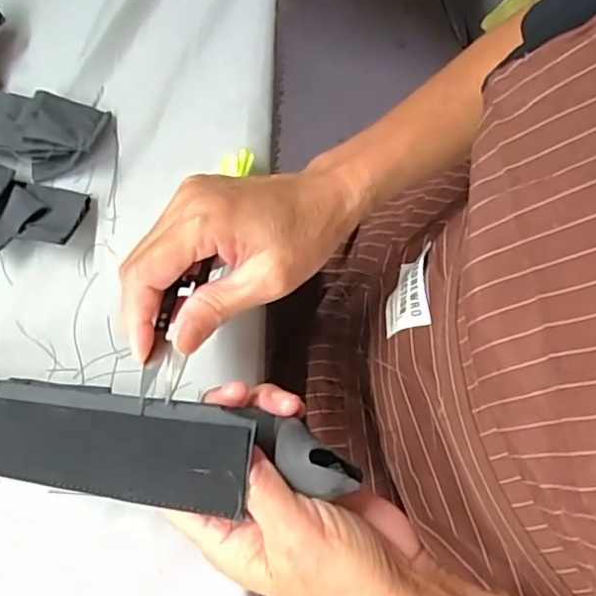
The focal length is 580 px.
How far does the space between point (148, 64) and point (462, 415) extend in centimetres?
31.3

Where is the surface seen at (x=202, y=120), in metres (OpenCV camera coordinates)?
(-0.068, -0.127, 0.400)

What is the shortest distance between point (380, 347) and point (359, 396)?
0.164 ft

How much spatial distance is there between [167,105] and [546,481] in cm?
32.6

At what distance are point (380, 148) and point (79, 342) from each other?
214mm

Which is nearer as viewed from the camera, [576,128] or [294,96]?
[576,128]

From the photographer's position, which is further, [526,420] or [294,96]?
[294,96]

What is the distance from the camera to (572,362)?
0.698ft

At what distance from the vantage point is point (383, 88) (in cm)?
140.8

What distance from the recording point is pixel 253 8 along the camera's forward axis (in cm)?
42.6

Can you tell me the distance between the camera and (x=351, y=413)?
0.395 m

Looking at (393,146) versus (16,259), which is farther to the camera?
(16,259)

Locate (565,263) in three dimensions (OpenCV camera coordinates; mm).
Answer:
(101, -14, 221)

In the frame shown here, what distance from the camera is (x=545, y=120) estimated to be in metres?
0.230

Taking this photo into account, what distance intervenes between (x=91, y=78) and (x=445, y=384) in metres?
0.313

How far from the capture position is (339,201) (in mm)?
290

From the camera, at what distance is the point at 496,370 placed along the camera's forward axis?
0.246m

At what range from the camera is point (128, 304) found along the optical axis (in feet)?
0.858

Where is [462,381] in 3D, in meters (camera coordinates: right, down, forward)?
(0.084, 0.042, 0.302)

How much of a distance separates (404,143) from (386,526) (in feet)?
0.630

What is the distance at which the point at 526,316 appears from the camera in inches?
9.08

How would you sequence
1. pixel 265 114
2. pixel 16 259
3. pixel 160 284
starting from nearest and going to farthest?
pixel 160 284
pixel 16 259
pixel 265 114

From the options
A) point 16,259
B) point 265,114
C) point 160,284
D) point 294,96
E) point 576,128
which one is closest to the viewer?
point 576,128
